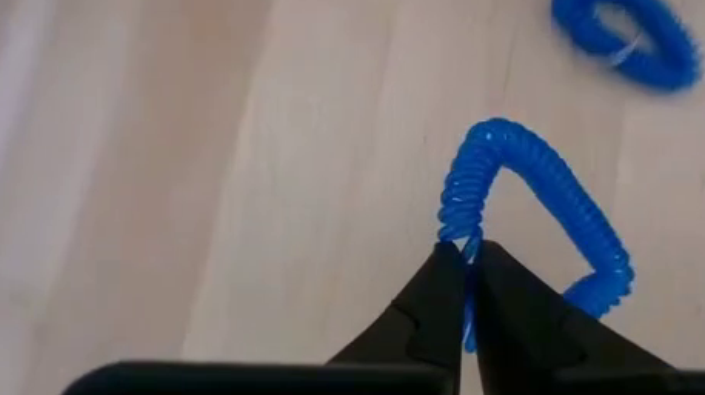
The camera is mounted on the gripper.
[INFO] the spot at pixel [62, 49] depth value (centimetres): 20
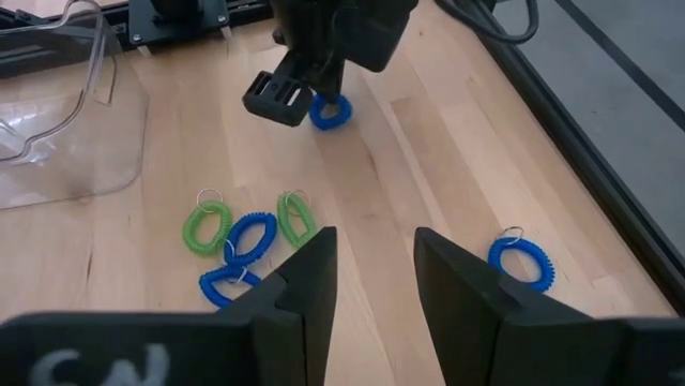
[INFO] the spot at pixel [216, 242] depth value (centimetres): 33
